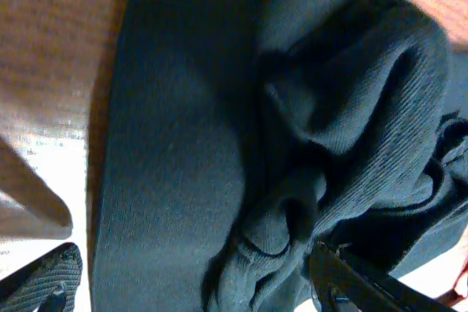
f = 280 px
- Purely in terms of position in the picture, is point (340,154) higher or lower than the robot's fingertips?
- Higher.
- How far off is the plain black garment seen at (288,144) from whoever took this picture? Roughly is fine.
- 4 inches.
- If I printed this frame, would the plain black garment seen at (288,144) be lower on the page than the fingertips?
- No.
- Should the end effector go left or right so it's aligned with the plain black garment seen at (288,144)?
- Right.
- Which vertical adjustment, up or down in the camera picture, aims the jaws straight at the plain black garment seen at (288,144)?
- Up.
